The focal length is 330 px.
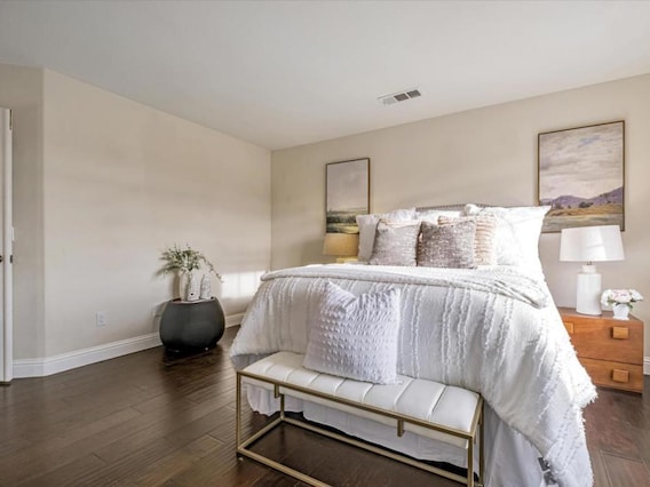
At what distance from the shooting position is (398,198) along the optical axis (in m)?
3.75

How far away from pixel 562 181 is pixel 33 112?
4.48 m

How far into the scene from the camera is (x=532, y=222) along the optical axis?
2635mm

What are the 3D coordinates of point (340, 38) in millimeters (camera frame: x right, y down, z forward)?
(111, -1403, 2228)

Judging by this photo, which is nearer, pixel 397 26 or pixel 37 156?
pixel 397 26

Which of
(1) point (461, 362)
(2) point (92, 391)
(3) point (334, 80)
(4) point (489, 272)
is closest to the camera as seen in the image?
(1) point (461, 362)

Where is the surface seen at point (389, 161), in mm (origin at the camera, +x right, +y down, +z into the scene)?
(771, -964, 3821)

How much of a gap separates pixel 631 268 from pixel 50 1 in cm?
446

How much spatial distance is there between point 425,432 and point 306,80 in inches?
107

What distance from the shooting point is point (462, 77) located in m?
2.69

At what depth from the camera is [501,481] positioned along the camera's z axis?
1.27 m

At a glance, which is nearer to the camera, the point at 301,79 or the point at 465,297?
the point at 465,297

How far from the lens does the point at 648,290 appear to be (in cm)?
252

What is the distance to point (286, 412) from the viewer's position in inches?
78.2

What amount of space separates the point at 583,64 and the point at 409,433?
9.65 ft

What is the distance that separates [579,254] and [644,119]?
1.30 meters

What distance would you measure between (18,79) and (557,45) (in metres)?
4.08

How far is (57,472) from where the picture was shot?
1529mm

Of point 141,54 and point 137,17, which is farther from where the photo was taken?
point 141,54

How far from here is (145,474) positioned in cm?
150

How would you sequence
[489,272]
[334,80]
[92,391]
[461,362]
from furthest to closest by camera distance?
1. [334,80]
2. [92,391]
3. [489,272]
4. [461,362]

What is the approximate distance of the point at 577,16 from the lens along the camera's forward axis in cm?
194

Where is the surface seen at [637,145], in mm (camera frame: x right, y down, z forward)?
(2567, -801, 2562)
